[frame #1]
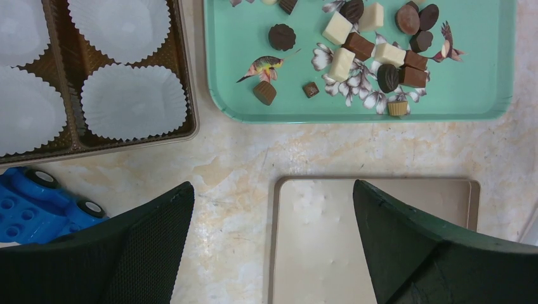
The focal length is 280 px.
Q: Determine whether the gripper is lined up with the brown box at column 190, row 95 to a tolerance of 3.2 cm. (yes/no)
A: No.
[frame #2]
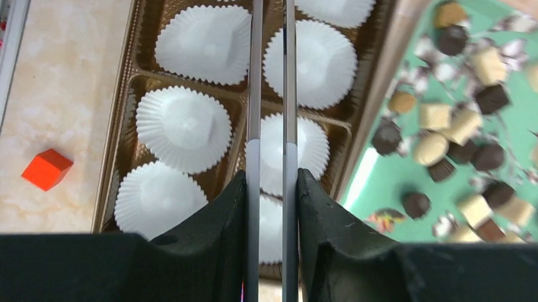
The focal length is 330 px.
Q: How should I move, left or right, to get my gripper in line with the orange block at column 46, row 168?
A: Left.
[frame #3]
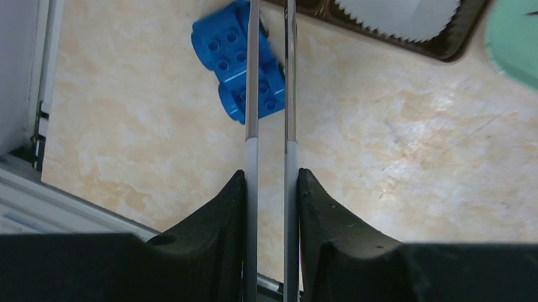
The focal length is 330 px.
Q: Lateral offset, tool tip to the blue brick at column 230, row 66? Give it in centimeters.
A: 3.4 cm to the left.
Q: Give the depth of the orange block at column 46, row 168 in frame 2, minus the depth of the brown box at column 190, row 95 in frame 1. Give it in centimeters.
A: 4.7 cm.
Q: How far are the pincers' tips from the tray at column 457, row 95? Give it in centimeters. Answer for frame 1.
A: 37.7 cm.
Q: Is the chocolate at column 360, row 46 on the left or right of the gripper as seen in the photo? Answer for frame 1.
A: Right.
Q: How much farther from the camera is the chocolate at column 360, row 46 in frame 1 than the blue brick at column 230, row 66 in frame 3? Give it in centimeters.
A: 6.9 cm.
